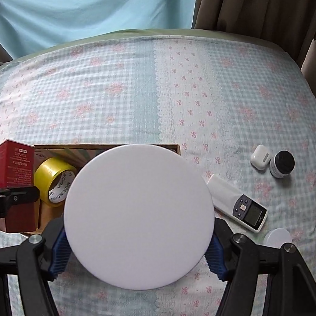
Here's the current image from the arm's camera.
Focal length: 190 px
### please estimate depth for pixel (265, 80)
47.6 cm

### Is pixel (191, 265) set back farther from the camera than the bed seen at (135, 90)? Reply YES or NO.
NO

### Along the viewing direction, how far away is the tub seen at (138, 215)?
7.5 cm

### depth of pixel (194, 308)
27.3 cm

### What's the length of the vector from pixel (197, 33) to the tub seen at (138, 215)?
69.5 cm

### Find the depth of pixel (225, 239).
8.3 cm

